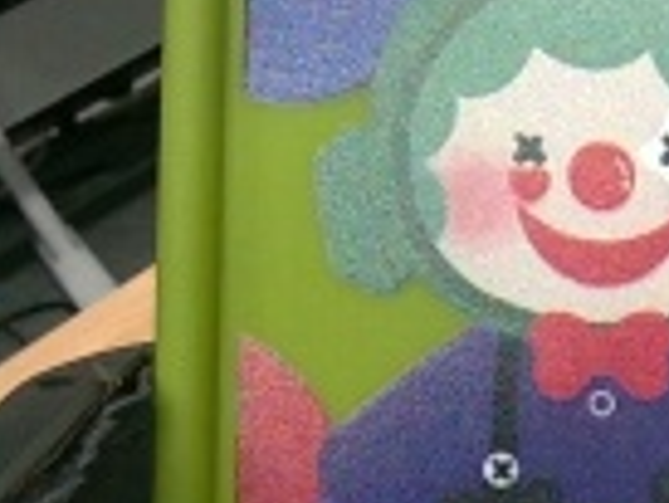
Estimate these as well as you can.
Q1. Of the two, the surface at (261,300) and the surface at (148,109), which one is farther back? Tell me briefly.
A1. I think the surface at (148,109).

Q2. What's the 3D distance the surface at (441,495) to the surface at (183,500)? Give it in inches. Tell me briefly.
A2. Roughly 0.8 inches.

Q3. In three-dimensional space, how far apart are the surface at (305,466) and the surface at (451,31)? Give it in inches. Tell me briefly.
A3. Approximately 1.4 inches.

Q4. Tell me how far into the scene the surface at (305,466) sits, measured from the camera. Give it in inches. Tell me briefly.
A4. 3.3 inches from the camera.

